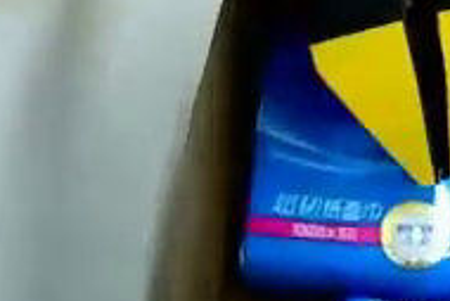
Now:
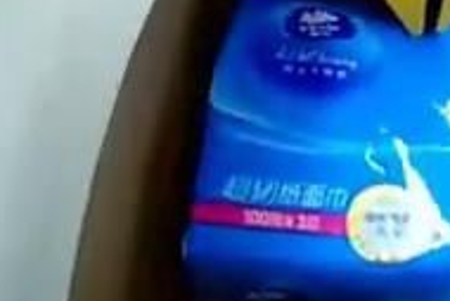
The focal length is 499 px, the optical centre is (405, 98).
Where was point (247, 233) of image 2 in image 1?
[295, 243]
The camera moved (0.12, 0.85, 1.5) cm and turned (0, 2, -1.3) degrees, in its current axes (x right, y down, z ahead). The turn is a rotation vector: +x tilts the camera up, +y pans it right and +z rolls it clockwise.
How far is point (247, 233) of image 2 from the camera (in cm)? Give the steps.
Match in image 1: (295, 243)
Lens distortion: too large to triangulate
Depth by eye ≈ 10.4 cm
